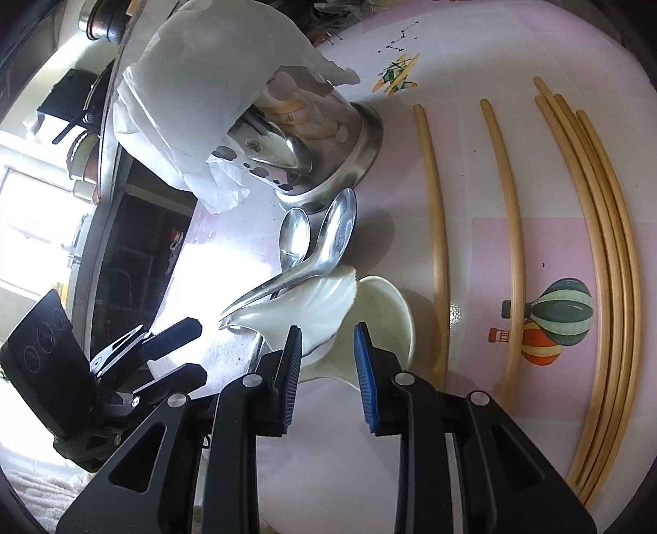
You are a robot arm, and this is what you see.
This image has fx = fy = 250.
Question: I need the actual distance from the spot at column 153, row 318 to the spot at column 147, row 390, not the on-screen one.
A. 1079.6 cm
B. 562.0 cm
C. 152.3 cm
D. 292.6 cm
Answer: C

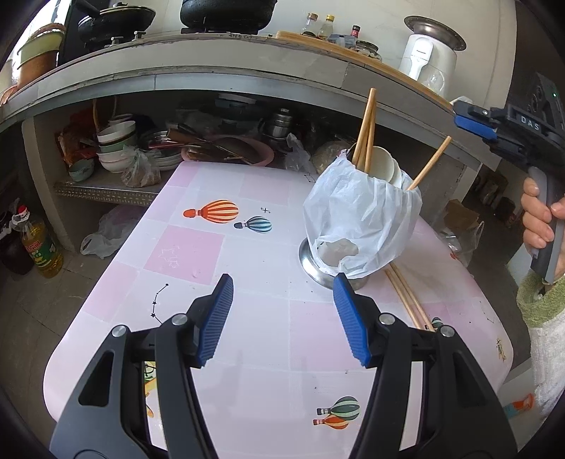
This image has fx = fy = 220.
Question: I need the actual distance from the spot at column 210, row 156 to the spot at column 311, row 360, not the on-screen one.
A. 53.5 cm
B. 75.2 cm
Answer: A

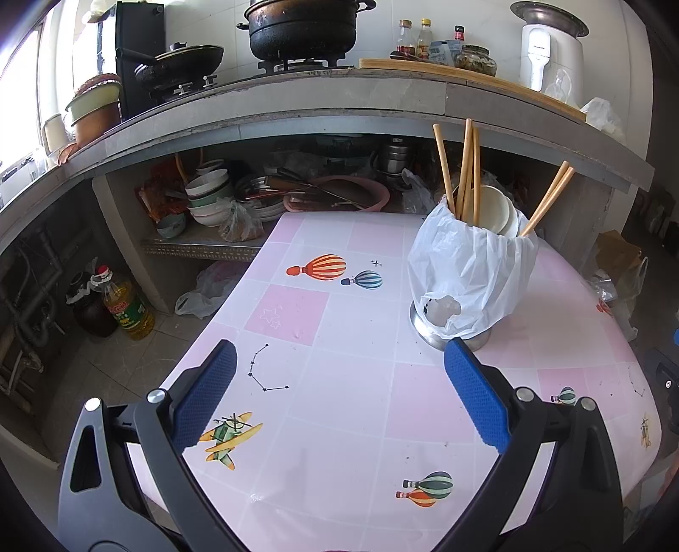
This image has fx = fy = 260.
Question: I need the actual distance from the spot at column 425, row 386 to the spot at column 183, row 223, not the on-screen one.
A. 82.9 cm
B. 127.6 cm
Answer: A

